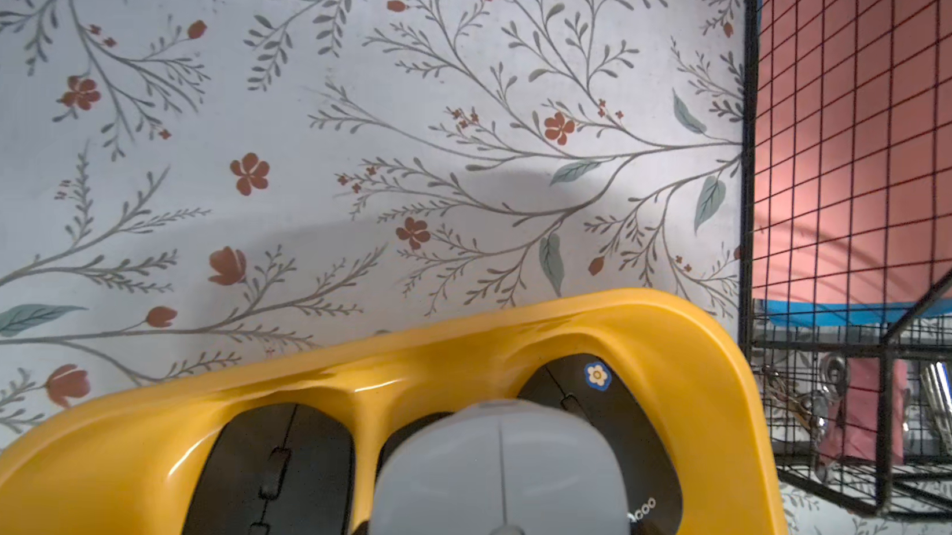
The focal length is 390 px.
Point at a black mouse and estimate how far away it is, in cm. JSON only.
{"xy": [579, 386], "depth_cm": 16.6}
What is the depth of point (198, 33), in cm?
17.2
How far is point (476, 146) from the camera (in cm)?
19.1
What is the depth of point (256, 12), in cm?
17.6
